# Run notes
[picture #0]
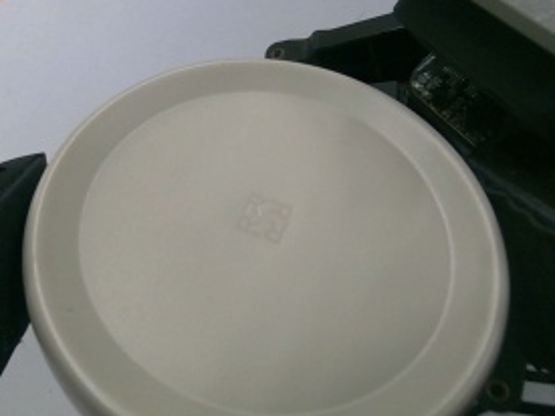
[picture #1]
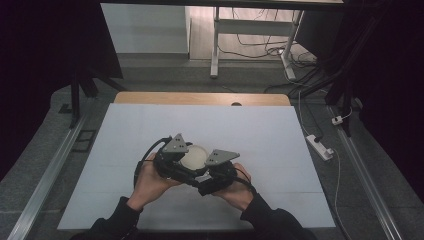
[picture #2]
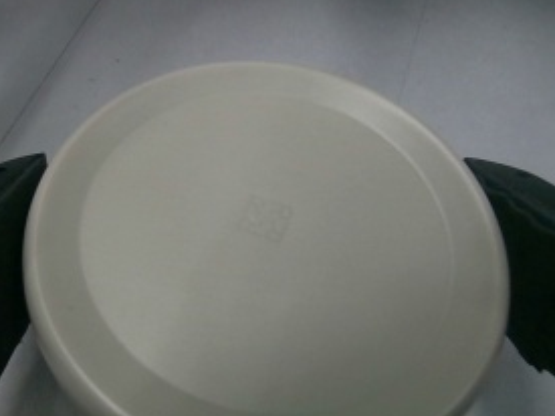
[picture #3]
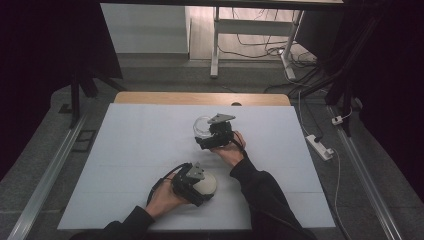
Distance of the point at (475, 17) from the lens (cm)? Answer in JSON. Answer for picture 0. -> {"answer_cm": 10.9}
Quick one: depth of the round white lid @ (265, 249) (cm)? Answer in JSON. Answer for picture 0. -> {"answer_cm": 7.4}
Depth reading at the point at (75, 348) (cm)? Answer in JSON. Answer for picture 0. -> {"answer_cm": 6.0}
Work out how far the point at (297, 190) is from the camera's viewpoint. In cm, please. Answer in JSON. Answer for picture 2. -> {"answer_cm": 8.0}
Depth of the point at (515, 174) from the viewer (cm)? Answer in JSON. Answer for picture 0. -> {"answer_cm": 8.7}
